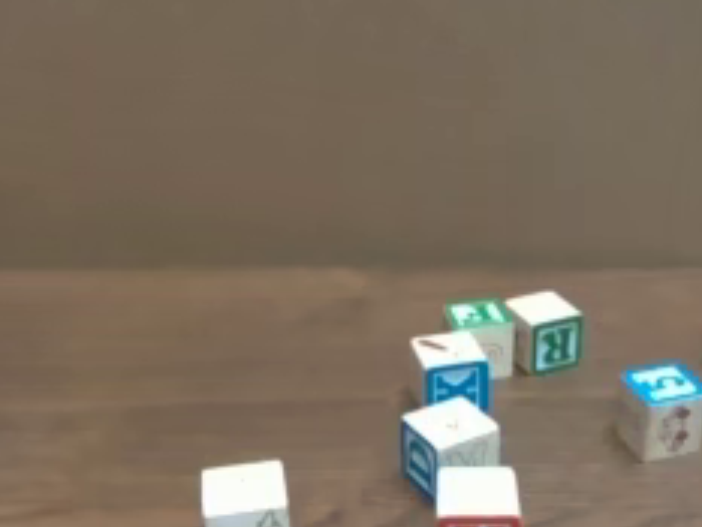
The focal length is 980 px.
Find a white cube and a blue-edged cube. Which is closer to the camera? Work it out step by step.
White cube: pixel (248, 504), depth: about 35.6 cm
Blue-edged cube: pixel (661, 399), depth: about 41.8 cm
Comparison: 35.6 < 41.8
Answer: white cube
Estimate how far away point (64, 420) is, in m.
0.464
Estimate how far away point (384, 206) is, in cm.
62.0
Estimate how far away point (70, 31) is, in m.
0.579
